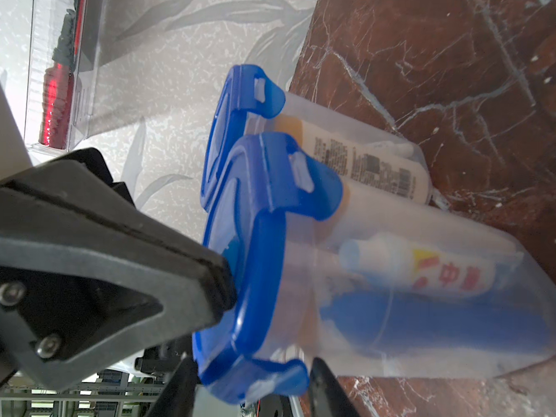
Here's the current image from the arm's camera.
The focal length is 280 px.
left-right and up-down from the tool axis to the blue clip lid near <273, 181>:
right 0.7 centimeters and up 5.6 centimeters
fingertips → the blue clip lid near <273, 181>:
5.9 centimeters
